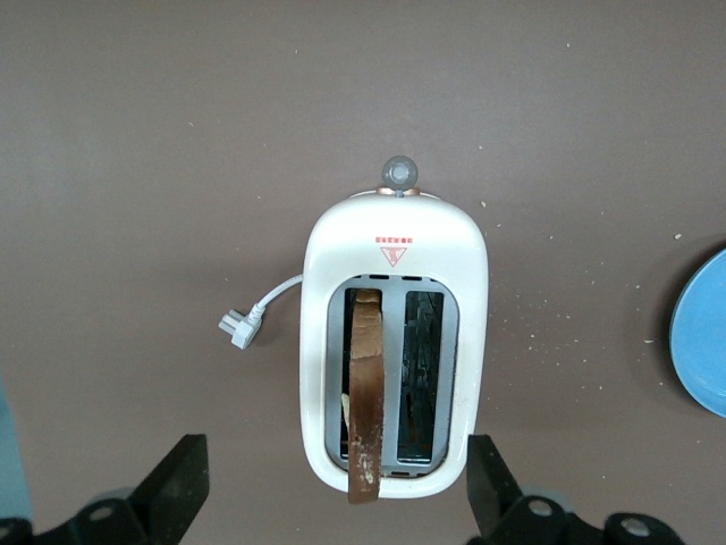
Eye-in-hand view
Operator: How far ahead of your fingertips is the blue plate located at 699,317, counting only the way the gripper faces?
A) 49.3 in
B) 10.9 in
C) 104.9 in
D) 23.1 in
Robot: B) 10.9 in
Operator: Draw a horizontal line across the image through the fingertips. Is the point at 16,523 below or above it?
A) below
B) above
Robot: A) below
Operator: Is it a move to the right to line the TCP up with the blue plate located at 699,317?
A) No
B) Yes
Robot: B) Yes
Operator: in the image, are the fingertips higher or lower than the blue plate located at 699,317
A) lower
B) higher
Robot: A) lower
